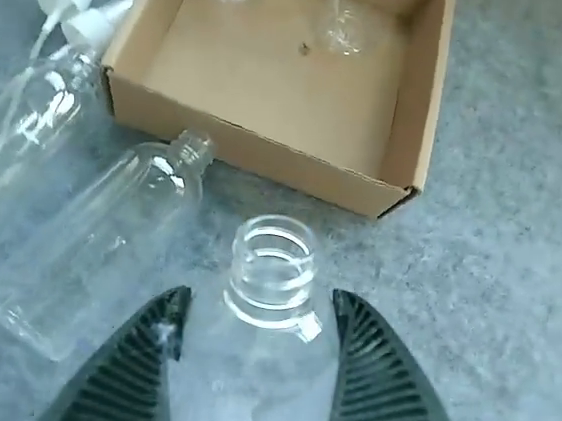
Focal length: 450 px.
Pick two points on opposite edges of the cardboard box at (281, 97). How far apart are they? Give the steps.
Real size: about 16.1 cm
Edge pixels: (109, 97), (440, 97)
Apparent size = 440 - 109 = 331 px
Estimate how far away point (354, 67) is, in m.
0.28
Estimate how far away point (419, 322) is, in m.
0.23
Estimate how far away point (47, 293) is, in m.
0.20
